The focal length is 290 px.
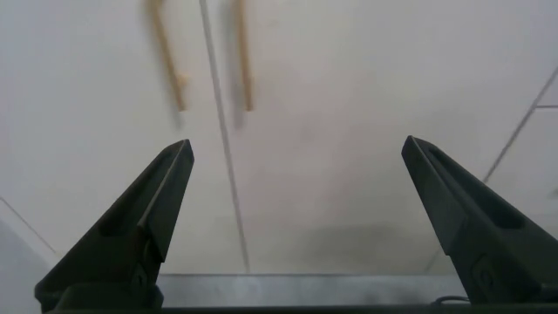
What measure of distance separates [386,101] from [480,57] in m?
0.107

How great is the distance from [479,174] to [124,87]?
20.19 inches

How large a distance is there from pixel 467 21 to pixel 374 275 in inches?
26.36

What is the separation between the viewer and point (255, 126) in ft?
1.211

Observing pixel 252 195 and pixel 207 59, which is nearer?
pixel 207 59

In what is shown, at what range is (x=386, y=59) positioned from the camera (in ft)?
1.019

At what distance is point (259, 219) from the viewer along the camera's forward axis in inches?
20.10

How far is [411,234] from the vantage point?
1.801 ft

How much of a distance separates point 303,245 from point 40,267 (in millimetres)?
558

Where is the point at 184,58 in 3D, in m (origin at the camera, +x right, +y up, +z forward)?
(-0.101, 0.111, 0.307)

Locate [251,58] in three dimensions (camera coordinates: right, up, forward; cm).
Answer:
(-2.8, 11.0, 30.8)

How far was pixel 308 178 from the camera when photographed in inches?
17.23

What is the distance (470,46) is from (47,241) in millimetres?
741

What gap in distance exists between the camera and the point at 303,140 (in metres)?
0.387

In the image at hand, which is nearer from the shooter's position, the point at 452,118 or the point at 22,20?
the point at 22,20

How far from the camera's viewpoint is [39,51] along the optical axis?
298 millimetres

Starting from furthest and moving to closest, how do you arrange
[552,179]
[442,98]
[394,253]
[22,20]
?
[394,253] → [552,179] → [442,98] → [22,20]

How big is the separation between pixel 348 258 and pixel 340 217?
6.25 inches

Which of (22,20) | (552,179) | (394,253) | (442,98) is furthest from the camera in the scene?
(394,253)

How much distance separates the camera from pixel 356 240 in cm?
56.4

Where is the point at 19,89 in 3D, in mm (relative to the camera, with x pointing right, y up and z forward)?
(-299, 82, 328)

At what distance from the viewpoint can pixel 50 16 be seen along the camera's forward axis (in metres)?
0.274

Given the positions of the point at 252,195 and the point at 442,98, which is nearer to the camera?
the point at 442,98
